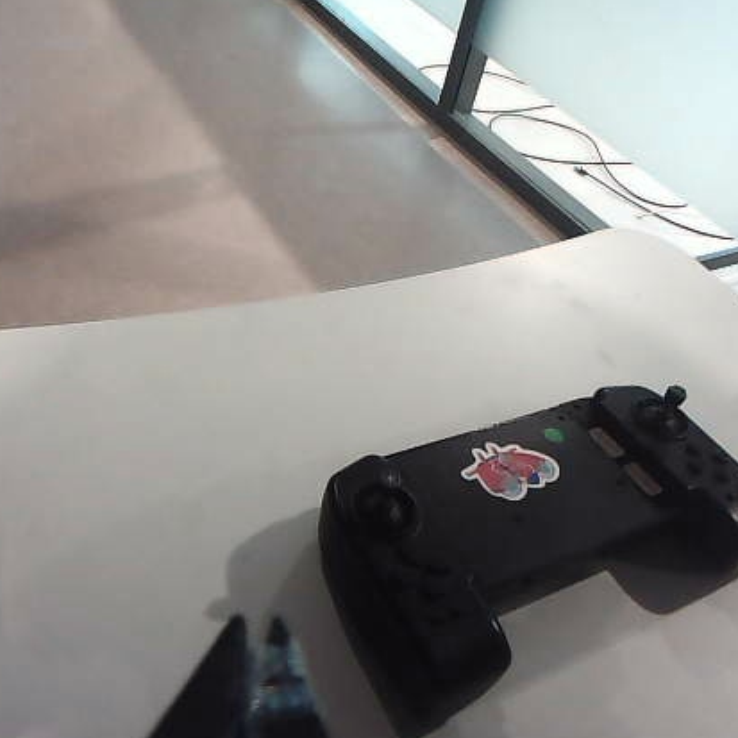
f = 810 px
left or right to line up w/ the pinkish sticker? Format: JSON
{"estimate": "right"}
how far do the fingers have to go forward to get to the remote control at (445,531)
Answer in millimeters. Format: JSON
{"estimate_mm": 198}
Report the distance the pinkish sticker lies ahead of the fingertips along the gripper's heading. Answer in millimeters. Format: JSON
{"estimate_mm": 245}
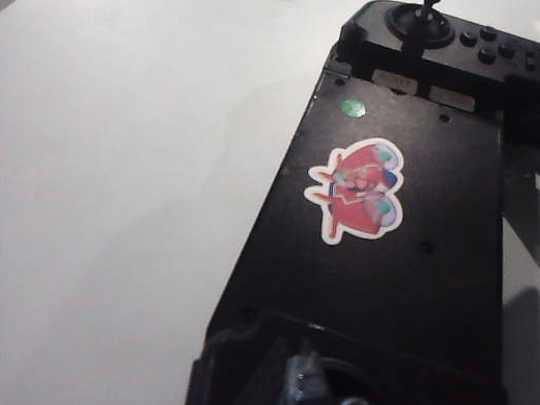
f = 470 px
left or right to line up w/ the pinkish sticker? Format: JSON
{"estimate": "right"}
how far do the fingers have to go forward to get to the pinkish sticker
Answer in millimeters. Format: JSON
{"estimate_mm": 77}
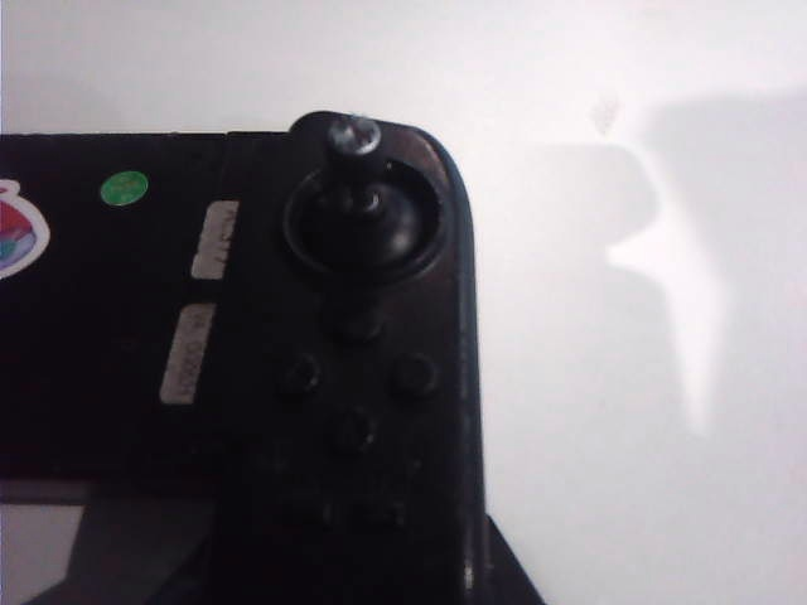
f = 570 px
left or right to line up w/ the remote control? Format: JSON
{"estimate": "left"}
how far do the fingers have to go forward to get to the remote control
Answer in millimeters. Format: JSON
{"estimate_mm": 18}
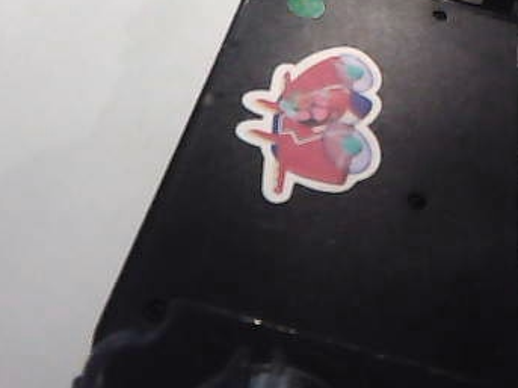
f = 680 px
how far do the fingers have to go forward to get to the pinkish sticker
Answer in millimeters. Format: JSON
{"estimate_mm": 69}
